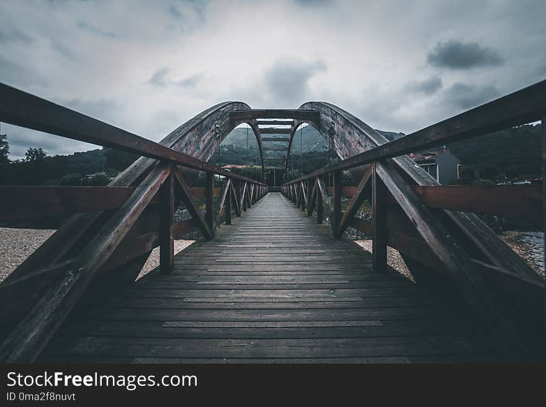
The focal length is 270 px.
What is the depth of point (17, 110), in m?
1.216
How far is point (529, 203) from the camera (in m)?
1.315
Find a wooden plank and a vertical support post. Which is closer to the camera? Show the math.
Wooden plank: pixel (451, 260), depth ~ 156.9 cm
Vertical support post: pixel (378, 222), depth ~ 253.3 cm
Comparison: 156.9 < 253.3
Answer: wooden plank
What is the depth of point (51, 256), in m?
1.578
